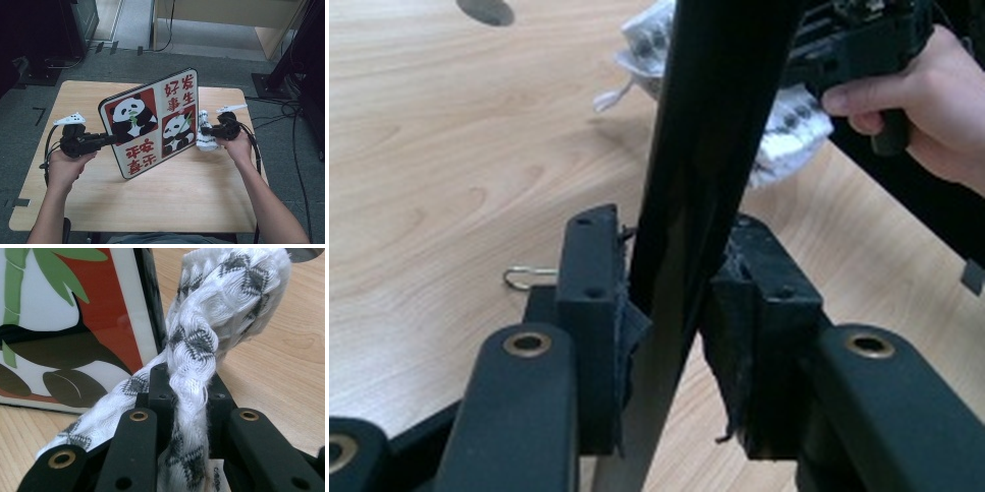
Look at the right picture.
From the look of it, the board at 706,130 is 77 mm from the camera.
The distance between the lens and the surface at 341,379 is 230 mm.
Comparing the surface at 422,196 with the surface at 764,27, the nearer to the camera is the surface at 764,27.
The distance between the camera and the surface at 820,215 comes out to 493 mm.
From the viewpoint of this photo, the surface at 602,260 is 92 mm away.
